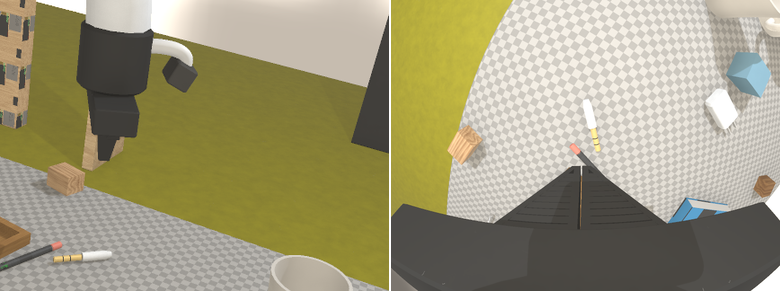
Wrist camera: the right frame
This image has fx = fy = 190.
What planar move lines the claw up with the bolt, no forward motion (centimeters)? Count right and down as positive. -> [-15.6, 16.8]
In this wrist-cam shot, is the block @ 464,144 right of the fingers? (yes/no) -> No.
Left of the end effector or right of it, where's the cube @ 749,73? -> right
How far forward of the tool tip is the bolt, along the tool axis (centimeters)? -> 10.5
